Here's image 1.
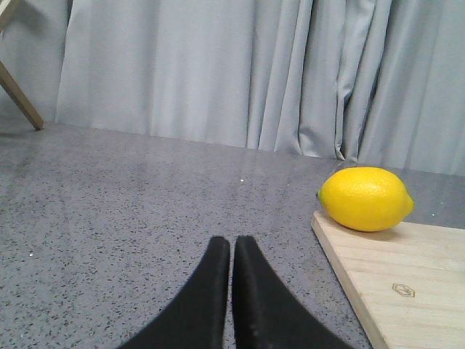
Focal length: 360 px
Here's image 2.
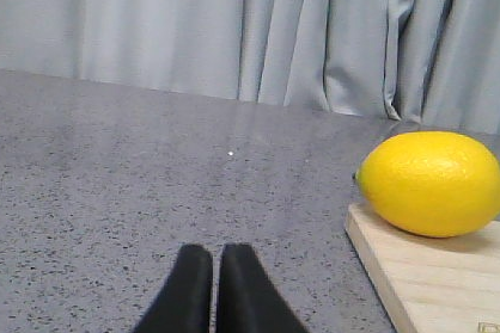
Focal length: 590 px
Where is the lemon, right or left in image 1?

right

